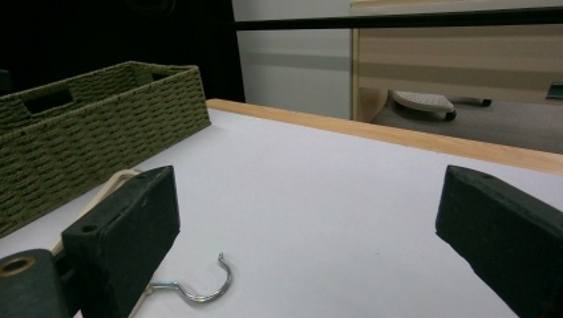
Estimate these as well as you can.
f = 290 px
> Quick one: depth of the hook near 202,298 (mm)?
Close to 264 mm.
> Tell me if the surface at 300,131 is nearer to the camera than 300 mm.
no
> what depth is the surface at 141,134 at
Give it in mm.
Looks like 487 mm.
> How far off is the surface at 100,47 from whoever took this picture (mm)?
It's 1046 mm away.
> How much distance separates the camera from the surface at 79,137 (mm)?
412 mm or so.
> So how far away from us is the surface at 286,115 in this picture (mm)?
Maybe 650 mm.
